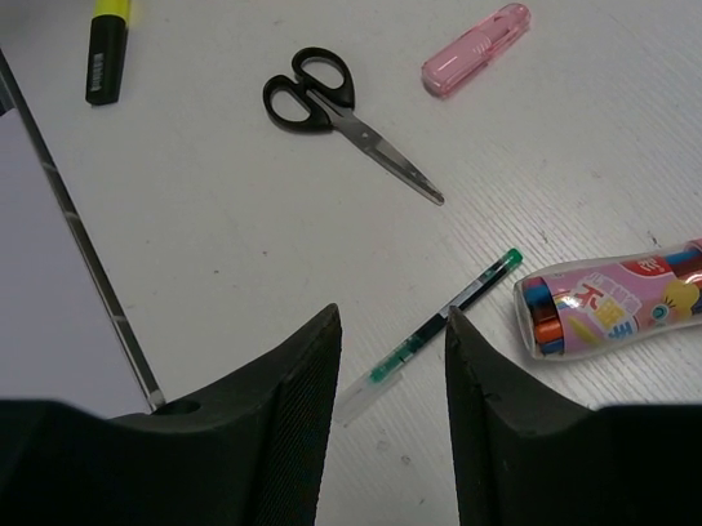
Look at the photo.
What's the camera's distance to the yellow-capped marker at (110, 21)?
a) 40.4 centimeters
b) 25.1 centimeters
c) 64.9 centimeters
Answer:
a)
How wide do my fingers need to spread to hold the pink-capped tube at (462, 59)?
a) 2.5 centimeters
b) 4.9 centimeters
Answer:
a)
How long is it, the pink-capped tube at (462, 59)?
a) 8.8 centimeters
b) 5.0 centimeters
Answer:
a)
